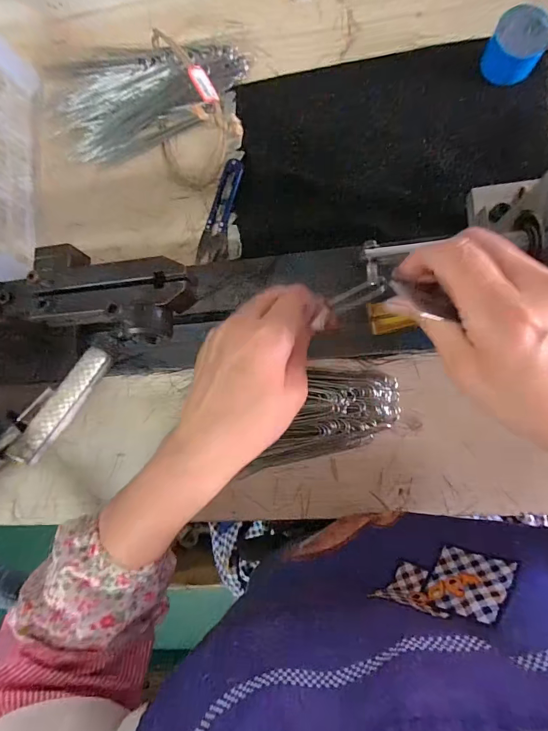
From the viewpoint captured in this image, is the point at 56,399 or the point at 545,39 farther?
the point at 545,39

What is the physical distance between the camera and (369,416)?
0.354 metres

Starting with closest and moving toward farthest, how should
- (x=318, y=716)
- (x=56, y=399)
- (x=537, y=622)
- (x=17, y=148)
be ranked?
(x=318, y=716)
(x=537, y=622)
(x=56, y=399)
(x=17, y=148)

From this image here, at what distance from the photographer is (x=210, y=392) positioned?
0.724ft

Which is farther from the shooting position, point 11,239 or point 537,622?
point 11,239

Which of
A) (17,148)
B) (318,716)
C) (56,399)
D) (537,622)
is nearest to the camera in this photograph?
(318,716)

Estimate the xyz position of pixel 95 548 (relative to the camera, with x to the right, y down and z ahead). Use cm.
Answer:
(-11.0, 11.3, 23.9)

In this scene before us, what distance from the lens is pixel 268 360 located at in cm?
21.3

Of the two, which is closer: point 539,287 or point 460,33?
point 539,287

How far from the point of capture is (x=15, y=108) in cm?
42.6

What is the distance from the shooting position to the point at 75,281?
0.260 m

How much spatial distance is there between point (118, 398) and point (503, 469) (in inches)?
15.63

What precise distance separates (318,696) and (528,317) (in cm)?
18.5

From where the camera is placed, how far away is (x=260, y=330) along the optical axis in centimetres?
21.5

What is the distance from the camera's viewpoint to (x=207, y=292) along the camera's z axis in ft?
1.177

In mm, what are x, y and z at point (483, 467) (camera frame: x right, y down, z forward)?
(202, 98, 372)

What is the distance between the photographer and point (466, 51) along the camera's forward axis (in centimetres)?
38.6

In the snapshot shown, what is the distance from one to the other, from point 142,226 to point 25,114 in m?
0.188

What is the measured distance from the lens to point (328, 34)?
417mm

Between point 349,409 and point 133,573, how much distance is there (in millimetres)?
214

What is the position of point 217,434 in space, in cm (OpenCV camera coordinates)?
(-3.2, 3.9, 21.9)

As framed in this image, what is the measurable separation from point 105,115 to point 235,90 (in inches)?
5.85

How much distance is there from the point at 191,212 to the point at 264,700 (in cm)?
41.7
